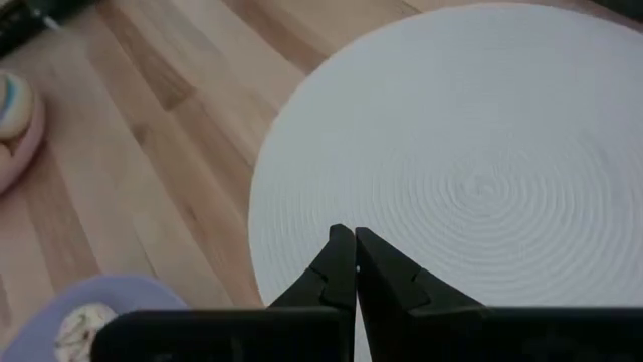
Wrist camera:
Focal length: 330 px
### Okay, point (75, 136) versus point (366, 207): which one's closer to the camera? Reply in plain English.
Point (366, 207), I think.

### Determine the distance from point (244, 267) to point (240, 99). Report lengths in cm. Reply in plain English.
Estimated: 17.0cm.

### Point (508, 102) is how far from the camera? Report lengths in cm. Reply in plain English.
Around 26.7cm.

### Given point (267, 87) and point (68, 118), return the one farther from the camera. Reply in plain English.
I think point (68, 118).

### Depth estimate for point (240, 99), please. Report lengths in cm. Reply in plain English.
I'd estimate 33.4cm.

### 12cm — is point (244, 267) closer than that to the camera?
no

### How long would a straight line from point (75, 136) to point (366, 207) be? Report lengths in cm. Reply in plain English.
That's roughly 34.1cm.

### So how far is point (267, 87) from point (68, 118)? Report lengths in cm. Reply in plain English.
About 25.0cm, straight-line.

